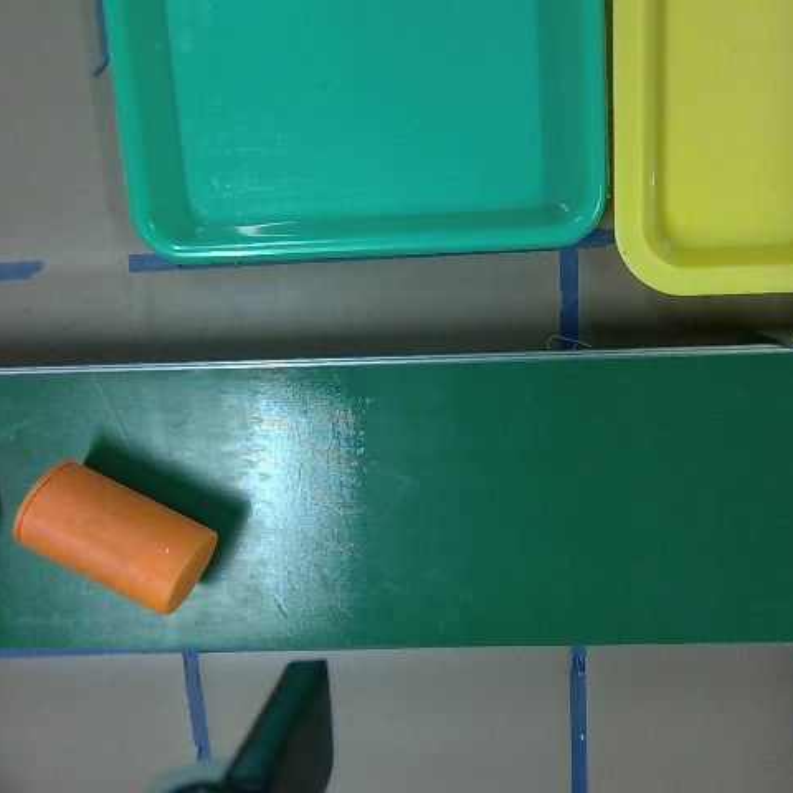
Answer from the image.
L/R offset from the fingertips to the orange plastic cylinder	Left: 20.7 cm.
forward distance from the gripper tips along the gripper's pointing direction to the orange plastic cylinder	20.4 cm.
